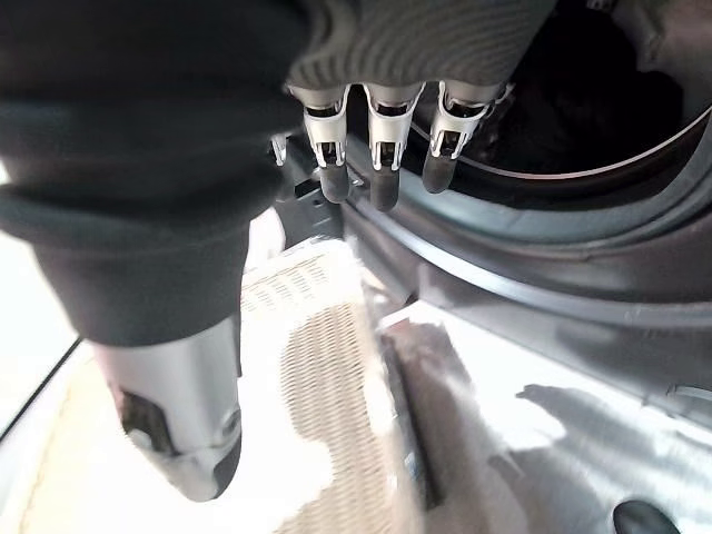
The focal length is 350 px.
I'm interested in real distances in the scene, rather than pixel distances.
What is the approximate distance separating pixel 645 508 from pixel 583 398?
0.430ft

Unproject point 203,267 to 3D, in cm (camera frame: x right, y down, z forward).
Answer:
(-2.7, -0.3, 6.8)

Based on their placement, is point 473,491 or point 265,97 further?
point 473,491

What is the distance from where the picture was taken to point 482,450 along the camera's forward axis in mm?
497

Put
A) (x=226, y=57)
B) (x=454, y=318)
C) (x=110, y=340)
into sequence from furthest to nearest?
1. (x=454, y=318)
2. (x=110, y=340)
3. (x=226, y=57)

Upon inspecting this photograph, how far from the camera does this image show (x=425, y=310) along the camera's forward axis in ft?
2.083

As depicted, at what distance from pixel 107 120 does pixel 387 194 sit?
156 millimetres

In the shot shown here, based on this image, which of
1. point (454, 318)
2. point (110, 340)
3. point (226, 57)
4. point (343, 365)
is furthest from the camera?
point (454, 318)

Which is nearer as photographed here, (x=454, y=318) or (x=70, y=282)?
(x=70, y=282)

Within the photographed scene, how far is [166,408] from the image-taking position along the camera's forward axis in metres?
0.080

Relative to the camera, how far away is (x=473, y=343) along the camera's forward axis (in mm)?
568

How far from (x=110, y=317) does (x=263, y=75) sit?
0.052 m

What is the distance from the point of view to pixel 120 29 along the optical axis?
0.040m

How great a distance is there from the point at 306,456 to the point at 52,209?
0.318m

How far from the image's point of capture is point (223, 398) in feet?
0.287

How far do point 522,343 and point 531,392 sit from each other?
6.9cm

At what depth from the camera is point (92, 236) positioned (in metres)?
0.055

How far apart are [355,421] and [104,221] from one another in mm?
301

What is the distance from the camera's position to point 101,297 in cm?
6.4

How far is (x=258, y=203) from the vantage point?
0.218ft

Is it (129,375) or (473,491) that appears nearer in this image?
(129,375)

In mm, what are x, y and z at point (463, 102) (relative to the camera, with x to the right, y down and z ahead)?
(41, -61, 118)

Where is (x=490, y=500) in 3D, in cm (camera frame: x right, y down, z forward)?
(20.0, 28.6, 46.7)
